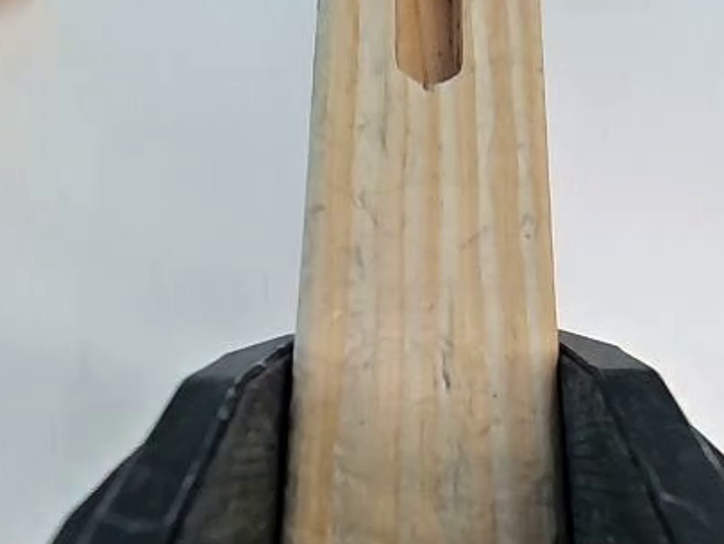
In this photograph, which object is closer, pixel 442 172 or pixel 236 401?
pixel 236 401

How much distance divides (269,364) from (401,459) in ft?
0.076

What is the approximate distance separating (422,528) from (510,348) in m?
0.029

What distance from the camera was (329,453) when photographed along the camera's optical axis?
7.5 cm

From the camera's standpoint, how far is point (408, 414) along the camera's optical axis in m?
0.076

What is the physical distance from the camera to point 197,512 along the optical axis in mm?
57

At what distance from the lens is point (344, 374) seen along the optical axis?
3.12 inches

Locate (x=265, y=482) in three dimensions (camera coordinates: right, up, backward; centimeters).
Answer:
(-1.3, -2.9, -7.3)

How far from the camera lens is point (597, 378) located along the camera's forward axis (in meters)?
0.067

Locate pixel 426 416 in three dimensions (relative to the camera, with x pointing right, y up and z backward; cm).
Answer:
(0.9, -2.1, -7.6)

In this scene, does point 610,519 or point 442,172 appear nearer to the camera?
point 610,519

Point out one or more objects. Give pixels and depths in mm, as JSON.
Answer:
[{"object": "loose leg", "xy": [428, 240], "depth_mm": 87}]

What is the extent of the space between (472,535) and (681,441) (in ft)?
0.097

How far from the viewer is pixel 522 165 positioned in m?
0.094

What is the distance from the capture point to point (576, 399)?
0.235ft

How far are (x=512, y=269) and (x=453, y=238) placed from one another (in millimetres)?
11

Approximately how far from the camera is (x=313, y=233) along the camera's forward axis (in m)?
0.091
